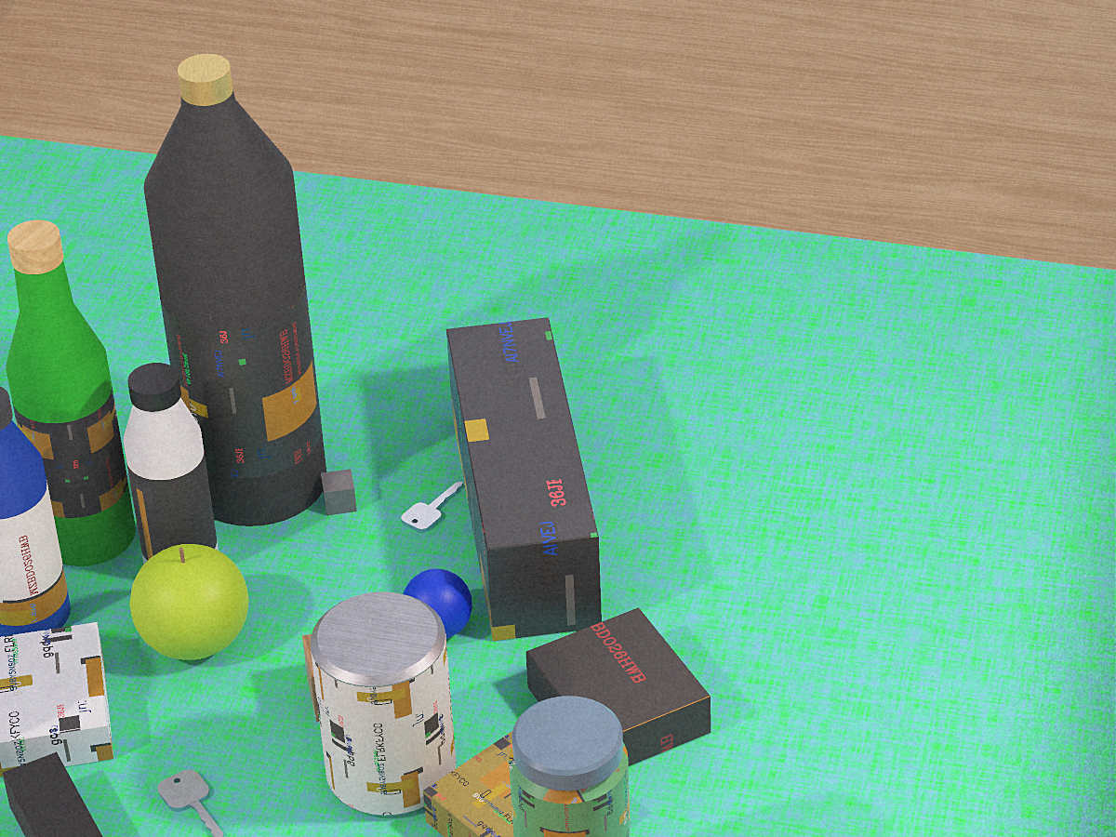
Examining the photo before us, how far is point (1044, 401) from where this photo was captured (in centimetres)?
192.9

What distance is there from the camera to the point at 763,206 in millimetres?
3207

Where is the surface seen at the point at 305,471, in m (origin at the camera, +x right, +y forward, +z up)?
(-0.157, 1.856, -0.033)

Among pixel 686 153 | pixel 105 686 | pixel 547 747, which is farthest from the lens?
pixel 686 153

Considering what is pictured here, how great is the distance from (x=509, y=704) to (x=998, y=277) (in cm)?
51.7

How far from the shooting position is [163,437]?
1.75m

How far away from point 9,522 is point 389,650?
0.26 metres

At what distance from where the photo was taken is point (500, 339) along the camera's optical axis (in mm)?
1878

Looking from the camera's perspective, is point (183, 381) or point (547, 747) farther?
point (183, 381)

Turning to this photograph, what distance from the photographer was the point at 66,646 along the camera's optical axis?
1743mm

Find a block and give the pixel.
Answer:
(338,492)

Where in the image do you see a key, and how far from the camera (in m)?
(428, 512), 1.861 m

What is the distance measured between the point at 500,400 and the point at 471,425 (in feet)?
0.10

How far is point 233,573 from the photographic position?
1.75 metres

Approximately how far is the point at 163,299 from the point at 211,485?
135 mm

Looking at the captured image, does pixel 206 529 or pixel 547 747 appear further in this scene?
pixel 206 529

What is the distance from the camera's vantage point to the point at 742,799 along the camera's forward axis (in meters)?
1.67

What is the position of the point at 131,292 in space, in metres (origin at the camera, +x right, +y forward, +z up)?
(-0.294, 2.055, 0.087)

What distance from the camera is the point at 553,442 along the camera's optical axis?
1.80 metres
